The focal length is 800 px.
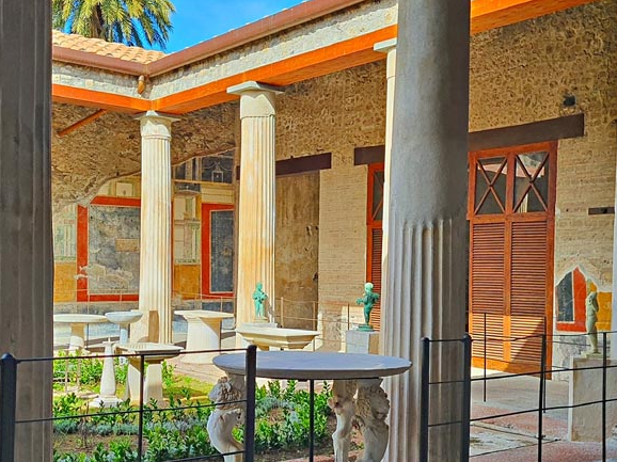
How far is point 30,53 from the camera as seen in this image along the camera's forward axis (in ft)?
10.9

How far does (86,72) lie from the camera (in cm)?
1359

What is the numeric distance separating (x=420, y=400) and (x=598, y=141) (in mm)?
7490

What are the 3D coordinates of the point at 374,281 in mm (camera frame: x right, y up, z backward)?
(1165, -893, -14033)

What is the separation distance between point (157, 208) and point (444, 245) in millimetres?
9693

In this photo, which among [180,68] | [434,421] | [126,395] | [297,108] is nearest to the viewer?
[434,421]

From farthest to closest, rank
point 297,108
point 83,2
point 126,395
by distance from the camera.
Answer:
1. point 83,2
2. point 297,108
3. point 126,395

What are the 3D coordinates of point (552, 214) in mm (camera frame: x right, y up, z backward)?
(3568, 230, -11573)

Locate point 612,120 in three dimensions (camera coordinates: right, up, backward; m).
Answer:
(4.13, 1.50, -10.81)

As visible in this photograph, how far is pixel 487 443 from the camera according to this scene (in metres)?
6.74

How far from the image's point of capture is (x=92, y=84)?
1365 cm

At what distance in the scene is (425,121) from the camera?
4764 mm

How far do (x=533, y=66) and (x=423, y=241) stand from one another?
26.3 ft

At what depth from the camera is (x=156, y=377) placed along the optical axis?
29.5 ft

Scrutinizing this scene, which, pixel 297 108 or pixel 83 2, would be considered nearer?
pixel 297 108

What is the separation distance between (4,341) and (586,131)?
9561mm

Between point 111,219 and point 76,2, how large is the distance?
1247 centimetres

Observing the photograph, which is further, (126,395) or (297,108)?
(297,108)

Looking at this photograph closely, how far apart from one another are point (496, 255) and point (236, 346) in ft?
15.6

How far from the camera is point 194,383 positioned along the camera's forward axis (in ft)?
33.8

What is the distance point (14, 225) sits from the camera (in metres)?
3.19

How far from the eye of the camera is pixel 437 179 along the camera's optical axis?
4728 millimetres

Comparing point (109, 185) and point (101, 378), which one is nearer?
point (101, 378)
